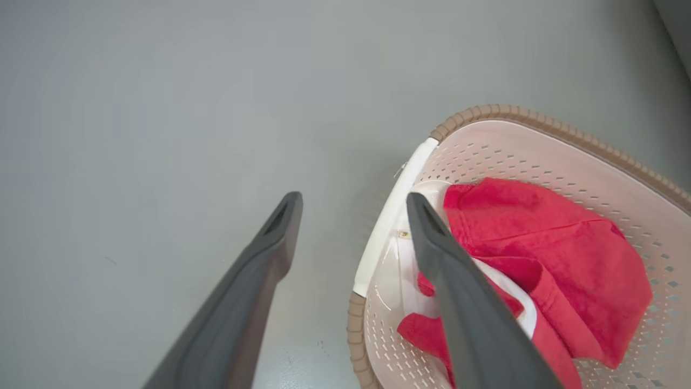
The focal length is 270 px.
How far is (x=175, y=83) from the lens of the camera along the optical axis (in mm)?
312

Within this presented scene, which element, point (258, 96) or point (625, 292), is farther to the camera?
point (258, 96)

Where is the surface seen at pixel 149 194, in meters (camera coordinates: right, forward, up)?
(-0.217, 0.288, -0.011)

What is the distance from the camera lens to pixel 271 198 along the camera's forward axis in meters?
0.297

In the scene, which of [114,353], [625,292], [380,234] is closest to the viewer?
[380,234]

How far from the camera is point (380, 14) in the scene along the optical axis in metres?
0.348

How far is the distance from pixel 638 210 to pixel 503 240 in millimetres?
114

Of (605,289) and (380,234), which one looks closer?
(380,234)

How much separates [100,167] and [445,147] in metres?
0.366

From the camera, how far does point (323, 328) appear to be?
278 mm

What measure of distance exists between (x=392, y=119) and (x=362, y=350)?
0.828 feet

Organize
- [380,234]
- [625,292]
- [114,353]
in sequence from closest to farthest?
1. [380,234]
2. [625,292]
3. [114,353]

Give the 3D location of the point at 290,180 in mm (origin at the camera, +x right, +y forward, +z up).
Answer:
(-62, 302, 6)

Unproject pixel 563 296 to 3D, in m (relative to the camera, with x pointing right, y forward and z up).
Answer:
(0.178, 0.207, -0.091)

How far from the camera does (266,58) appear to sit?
1.071ft

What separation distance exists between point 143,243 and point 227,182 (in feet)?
0.361

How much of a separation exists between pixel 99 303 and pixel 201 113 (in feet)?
0.767

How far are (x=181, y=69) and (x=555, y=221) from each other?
0.426 metres

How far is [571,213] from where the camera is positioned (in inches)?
8.68

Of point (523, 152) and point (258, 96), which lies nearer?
point (523, 152)

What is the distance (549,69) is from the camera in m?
0.351

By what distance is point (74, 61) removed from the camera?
12.12 inches

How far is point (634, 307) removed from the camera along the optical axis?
0.651ft
